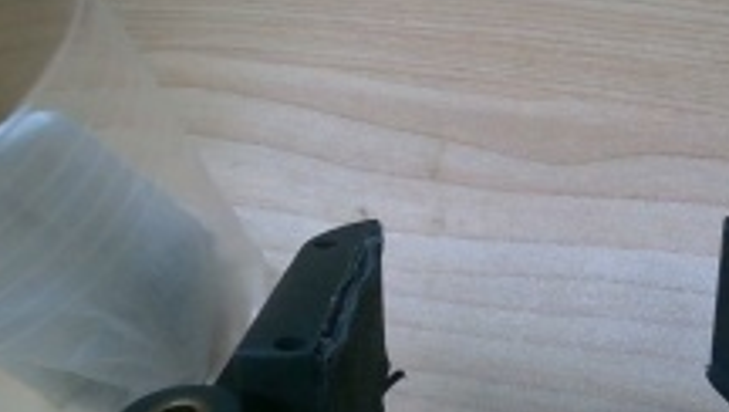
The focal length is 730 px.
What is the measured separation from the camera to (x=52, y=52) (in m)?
0.207

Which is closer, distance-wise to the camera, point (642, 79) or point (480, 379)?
point (480, 379)

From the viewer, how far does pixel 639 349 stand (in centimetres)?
12.5

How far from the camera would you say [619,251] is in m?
0.136

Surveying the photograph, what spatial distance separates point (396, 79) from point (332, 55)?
0.065 ft

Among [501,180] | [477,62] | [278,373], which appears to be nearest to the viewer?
[278,373]

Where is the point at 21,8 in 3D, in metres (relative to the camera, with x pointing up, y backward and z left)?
(0.050, -0.203, 0.085)

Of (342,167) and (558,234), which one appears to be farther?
(342,167)

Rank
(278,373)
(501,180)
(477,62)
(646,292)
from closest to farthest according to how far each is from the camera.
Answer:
(278,373)
(646,292)
(501,180)
(477,62)

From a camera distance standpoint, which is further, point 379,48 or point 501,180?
point 379,48

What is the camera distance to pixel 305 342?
2.85 inches

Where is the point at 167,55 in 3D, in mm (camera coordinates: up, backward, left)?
(39, -204, 50)

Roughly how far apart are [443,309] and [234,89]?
0.083 m

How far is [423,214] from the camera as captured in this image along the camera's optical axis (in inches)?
6.07

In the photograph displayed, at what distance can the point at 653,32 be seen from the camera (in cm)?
16.4

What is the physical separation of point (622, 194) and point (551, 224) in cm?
1.6

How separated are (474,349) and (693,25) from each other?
93 mm

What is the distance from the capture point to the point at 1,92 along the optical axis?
0.198 meters

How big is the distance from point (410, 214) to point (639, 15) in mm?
74

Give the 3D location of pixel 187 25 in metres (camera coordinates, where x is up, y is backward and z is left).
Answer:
(0.048, -0.208, 0.046)

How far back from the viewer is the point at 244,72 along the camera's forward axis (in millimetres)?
192

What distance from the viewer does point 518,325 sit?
0.134 metres

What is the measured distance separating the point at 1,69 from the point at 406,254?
0.117 metres
